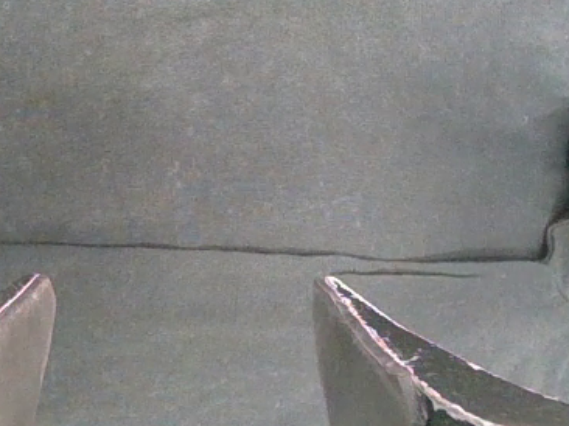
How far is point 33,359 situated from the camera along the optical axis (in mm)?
127

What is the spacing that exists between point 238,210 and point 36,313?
3.84 inches

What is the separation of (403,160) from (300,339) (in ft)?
0.278

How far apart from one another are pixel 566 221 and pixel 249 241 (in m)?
0.195

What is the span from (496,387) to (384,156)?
168 millimetres

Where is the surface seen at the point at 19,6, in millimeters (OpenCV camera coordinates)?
(-72, -56, 154)

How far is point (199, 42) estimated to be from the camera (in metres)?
0.187

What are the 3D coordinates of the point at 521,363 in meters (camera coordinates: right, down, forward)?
(0.131, 0.084, 0.359)

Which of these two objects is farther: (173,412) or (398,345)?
(173,412)

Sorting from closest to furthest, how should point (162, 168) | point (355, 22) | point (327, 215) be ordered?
point (162, 168)
point (355, 22)
point (327, 215)

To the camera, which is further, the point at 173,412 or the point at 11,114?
the point at 173,412

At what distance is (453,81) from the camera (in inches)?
10.04

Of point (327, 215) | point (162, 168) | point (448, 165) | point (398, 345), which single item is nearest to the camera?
point (398, 345)

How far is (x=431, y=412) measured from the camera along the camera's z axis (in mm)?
76

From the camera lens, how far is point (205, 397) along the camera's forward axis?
236mm

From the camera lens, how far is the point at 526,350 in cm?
35.7

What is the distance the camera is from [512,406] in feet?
0.256

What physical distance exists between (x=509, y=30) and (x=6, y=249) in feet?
0.712

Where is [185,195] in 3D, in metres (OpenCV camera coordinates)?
(-0.033, -0.006, 0.202)

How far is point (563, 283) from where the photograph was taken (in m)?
0.356

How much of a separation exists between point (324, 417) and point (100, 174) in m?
0.162

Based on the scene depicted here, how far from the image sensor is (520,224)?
313 millimetres

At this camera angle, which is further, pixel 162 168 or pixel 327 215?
pixel 327 215
